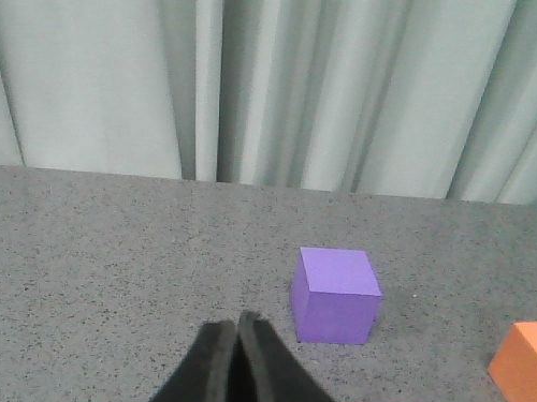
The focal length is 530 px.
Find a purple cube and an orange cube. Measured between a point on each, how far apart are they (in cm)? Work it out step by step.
Purple cube: at (335, 288), depth ≈ 43.6 cm
Orange cube: at (533, 367), depth ≈ 40.3 cm
Offset across the image ≈ 15.3 cm
Depth offset = 43.6 − 40.3 = 3.3 cm
Straight-line distance = √(offset across the image² + depth offset²) = √(15.3² + 3.3²) = 15.7 cm
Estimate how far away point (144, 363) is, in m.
0.43
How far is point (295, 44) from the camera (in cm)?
61.6
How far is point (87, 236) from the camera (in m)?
0.56
